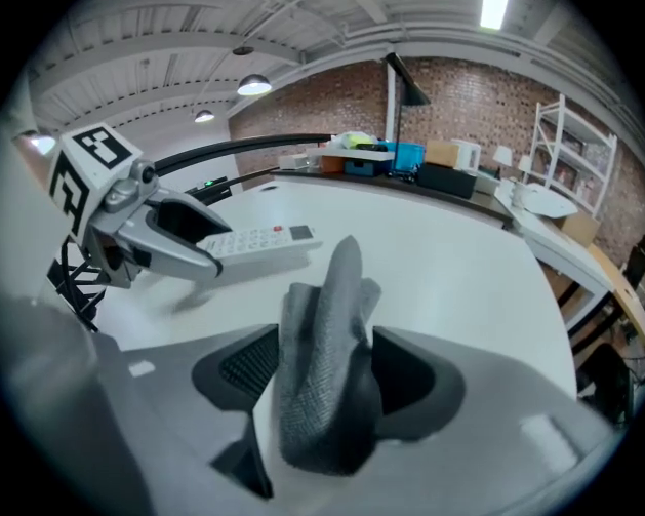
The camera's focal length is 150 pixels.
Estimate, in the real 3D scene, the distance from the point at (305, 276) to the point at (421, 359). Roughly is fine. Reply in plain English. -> The distance separating the point at (305, 276) and the point at (421, 359) is roughly 5 inches.
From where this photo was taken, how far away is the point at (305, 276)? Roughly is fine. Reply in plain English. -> The camera sees the point at (305, 276) at a depth of 6 inches.
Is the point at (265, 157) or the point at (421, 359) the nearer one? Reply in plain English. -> In this photo, of the point at (265, 157) and the point at (421, 359), the one closer to the camera is the point at (421, 359).
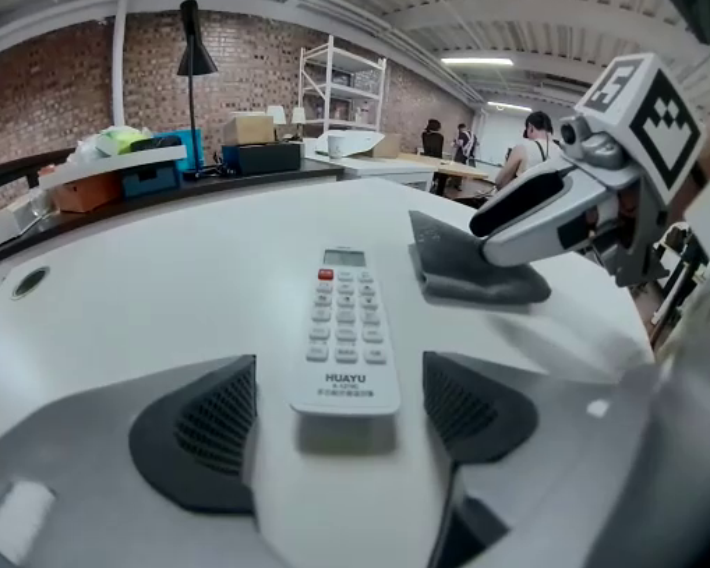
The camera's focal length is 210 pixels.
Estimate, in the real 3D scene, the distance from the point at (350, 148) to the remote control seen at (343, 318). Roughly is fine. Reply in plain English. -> The distance separating the point at (350, 148) and the remote control seen at (343, 318) is roughly 39 inches.
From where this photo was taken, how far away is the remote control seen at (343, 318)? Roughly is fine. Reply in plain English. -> The camera sees the remote control seen at (343, 318) at a depth of 4 inches.
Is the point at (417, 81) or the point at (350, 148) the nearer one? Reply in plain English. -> In this photo, of the point at (417, 81) and the point at (350, 148), the one closer to the camera is the point at (350, 148).
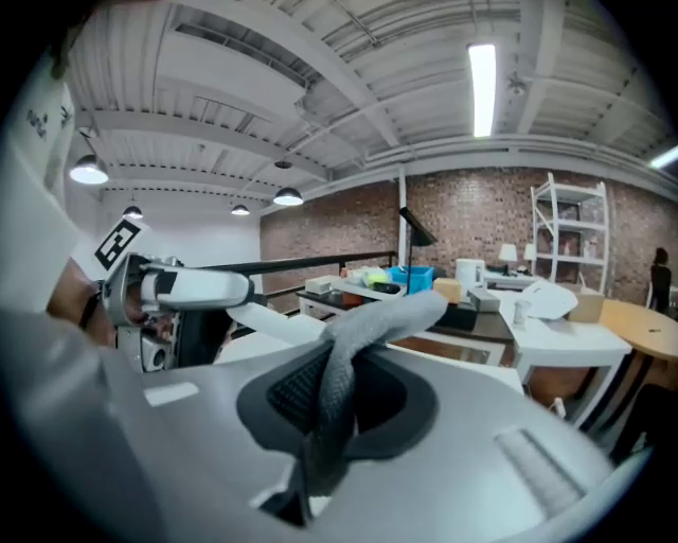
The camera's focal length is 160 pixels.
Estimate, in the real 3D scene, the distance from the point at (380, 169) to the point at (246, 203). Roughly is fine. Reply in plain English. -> The distance separating the point at (380, 169) and the point at (246, 203) is roughly 194 inches.
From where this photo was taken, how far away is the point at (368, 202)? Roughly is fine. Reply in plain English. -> The camera sees the point at (368, 202) at a depth of 122 inches.
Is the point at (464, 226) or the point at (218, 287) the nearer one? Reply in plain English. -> In this photo, of the point at (464, 226) and the point at (218, 287), the one closer to the camera is the point at (218, 287).
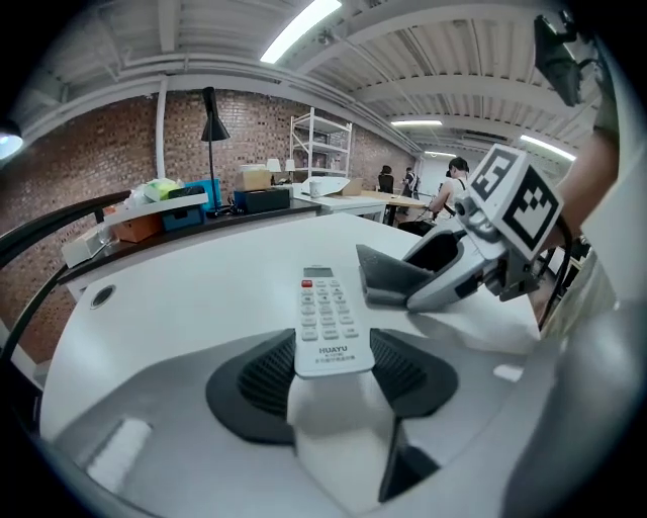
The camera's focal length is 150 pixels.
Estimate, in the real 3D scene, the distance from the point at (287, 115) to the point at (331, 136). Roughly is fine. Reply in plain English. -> The distance separating the point at (287, 115) and the point at (331, 136) is roughly 39 inches.
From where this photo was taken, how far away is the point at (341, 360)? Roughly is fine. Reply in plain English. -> The camera sees the point at (341, 360) at a depth of 3 inches.
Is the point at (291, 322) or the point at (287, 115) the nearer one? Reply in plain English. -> In this photo, of the point at (291, 322) and the point at (287, 115), the one closer to the camera is the point at (291, 322).
